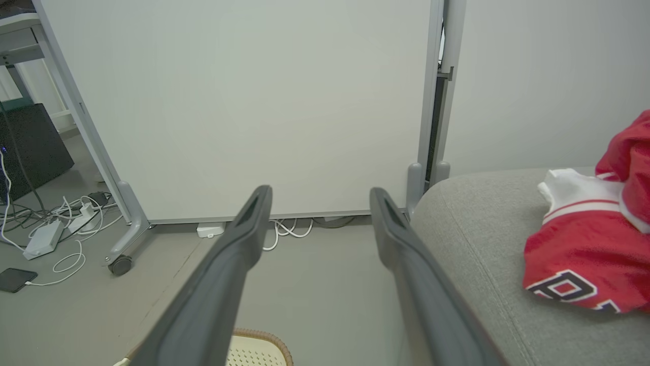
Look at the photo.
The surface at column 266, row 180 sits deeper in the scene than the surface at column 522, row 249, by fifty-one centimetres.
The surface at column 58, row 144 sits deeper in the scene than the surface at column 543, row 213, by one hundred forty-three centimetres.
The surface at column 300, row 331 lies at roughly fifty-eight centimetres from the camera.
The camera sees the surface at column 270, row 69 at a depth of sixty-three centimetres.
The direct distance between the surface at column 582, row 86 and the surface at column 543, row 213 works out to fifty-five centimetres.
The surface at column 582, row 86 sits sixty centimetres from the camera.
